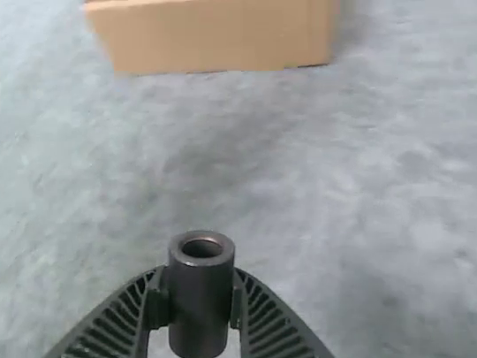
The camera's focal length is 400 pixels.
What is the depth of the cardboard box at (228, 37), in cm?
31.4
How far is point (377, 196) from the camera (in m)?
0.25
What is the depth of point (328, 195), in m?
0.26
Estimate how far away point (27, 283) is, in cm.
26.7
